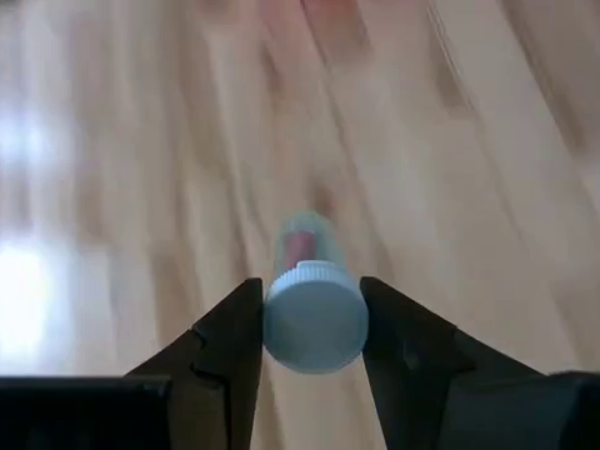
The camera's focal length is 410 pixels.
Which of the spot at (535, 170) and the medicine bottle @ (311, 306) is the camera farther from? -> the spot at (535, 170)
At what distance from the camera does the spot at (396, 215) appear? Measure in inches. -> roughly 11.2 inches
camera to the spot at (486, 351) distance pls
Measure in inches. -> roughly 2.7 inches
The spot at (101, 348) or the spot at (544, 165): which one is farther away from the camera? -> the spot at (101, 348)
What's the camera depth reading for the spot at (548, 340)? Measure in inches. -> roughly 9.5 inches
